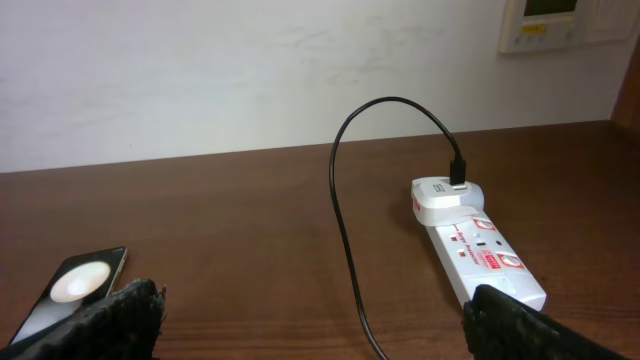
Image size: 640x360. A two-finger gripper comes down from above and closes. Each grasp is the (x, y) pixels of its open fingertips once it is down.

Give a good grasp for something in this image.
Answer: [[423, 133], [471, 168]]

